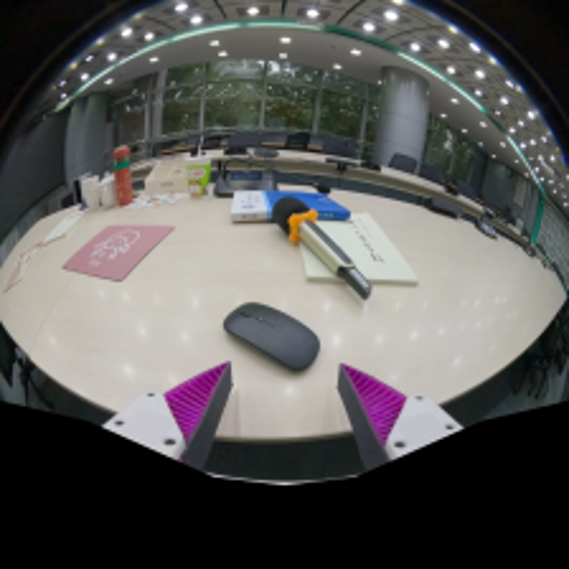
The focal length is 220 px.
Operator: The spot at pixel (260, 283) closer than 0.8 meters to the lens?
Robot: Yep
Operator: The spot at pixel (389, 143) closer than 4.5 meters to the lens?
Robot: Yep
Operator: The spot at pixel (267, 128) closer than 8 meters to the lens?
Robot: Yep
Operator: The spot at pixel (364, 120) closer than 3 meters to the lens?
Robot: Nope
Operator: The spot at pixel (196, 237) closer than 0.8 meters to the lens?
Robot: Yep
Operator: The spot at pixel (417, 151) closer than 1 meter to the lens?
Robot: Nope
